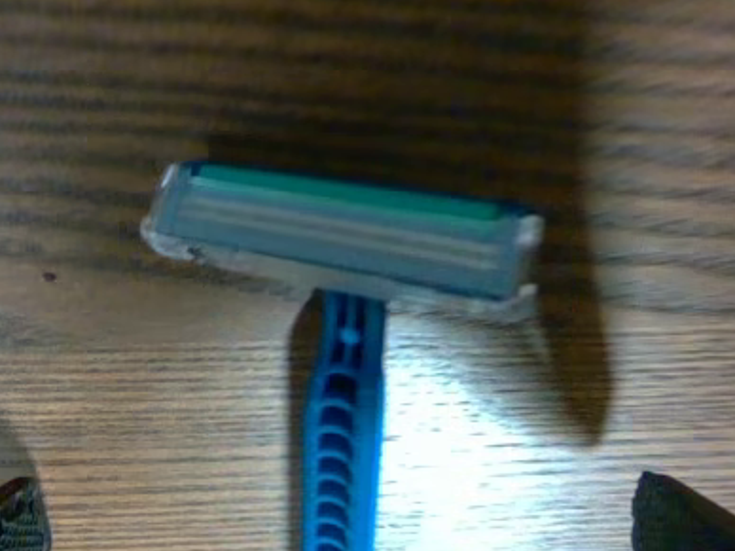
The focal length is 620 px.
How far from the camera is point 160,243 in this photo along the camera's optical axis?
2.79 inches

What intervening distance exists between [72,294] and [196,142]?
0.090 ft

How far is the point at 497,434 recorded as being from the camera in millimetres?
103

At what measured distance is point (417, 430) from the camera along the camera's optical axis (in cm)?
10.0

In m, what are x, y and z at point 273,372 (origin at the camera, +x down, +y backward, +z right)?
(0.015, -0.091, -0.014)

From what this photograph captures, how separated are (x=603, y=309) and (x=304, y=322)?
0.045 metres

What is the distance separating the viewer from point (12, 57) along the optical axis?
0.068 meters

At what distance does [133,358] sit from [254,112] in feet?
0.130

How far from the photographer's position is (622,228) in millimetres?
90

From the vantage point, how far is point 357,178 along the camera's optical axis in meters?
0.081

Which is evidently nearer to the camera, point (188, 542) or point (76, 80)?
point (76, 80)

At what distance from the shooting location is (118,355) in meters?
0.086

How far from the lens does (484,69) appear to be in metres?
0.078

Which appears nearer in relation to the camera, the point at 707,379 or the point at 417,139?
the point at 417,139

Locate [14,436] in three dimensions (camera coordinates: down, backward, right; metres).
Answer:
(0.025, -0.089, -0.054)

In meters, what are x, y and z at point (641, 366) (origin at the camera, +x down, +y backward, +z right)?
(0.015, -0.102, 0.044)

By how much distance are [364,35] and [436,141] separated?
0.016m

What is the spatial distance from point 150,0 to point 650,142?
2.60 inches

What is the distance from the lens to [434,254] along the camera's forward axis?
0.207 feet

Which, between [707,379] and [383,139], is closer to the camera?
[383,139]

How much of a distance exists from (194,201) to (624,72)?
0.056 meters
